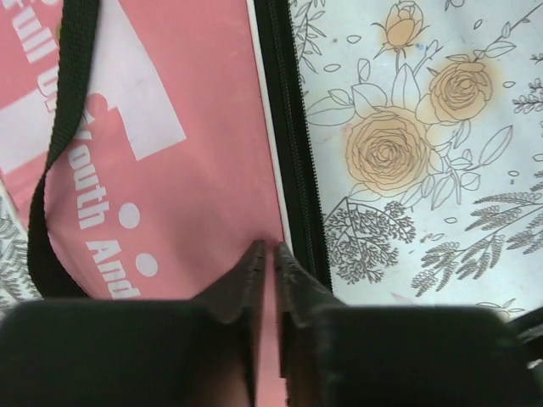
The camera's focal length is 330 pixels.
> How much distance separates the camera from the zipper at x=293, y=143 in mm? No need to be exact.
150 mm
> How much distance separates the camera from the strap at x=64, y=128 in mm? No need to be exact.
156 mm
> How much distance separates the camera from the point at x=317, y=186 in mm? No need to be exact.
165 mm
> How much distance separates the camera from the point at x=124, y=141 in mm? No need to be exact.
153 mm
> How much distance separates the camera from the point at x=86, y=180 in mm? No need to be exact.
158 mm
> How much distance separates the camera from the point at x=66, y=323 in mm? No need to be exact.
33 mm
